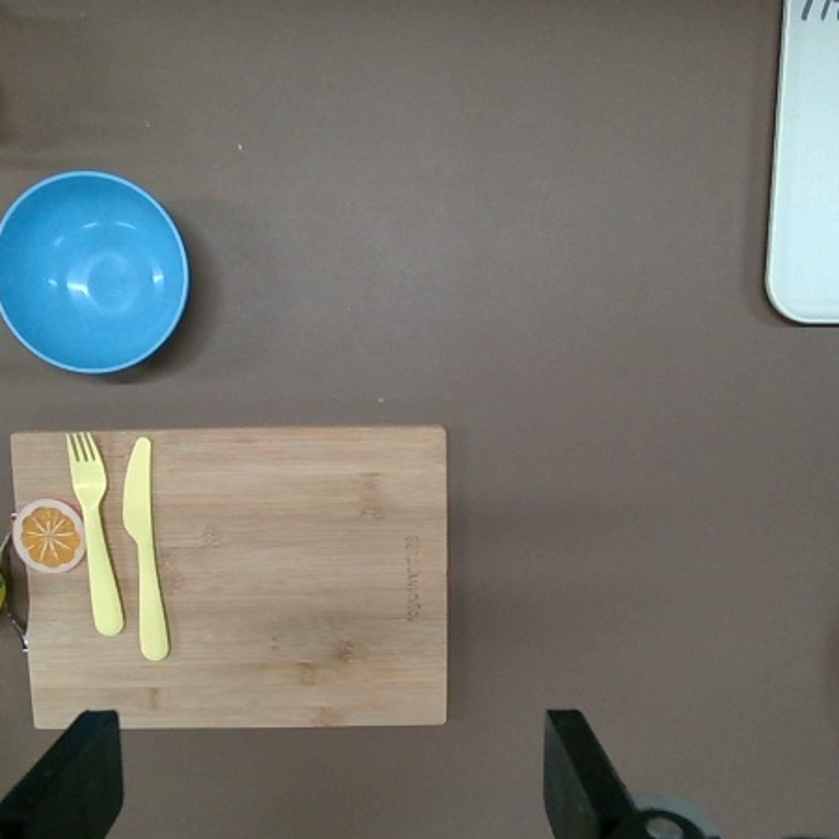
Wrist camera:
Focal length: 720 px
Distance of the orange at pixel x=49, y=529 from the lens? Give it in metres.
0.549
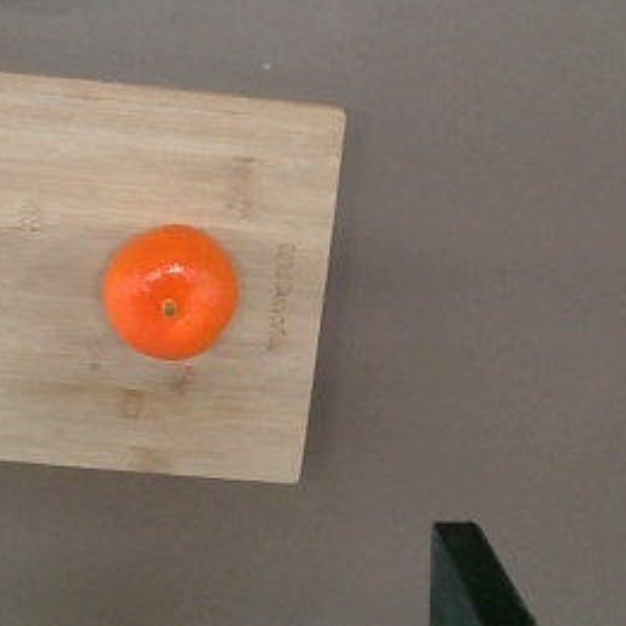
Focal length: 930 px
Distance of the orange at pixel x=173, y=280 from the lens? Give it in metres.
0.501
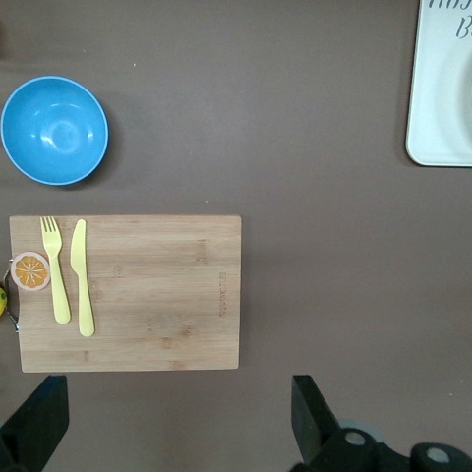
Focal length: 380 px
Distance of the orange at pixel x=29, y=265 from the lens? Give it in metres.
0.546
